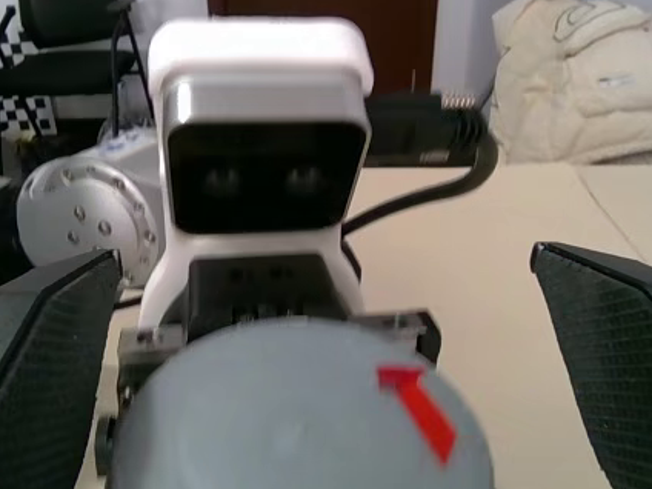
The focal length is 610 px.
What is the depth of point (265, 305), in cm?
13.4
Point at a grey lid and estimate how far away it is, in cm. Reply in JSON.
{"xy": [266, 469], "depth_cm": 7.1}
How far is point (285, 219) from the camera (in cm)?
15.0
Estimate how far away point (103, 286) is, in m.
0.092
